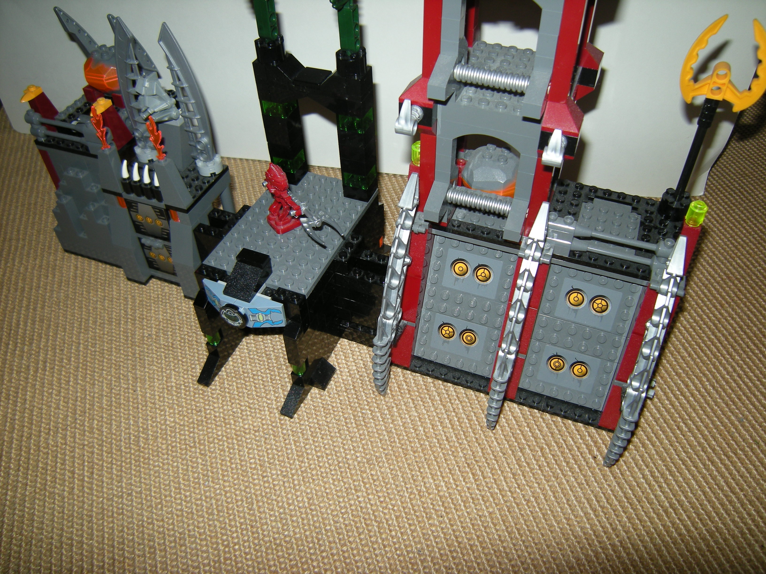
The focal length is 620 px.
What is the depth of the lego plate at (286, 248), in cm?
36.1
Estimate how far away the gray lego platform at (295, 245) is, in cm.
36.1
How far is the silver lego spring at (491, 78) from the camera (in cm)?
26.7
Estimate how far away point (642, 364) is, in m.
0.291
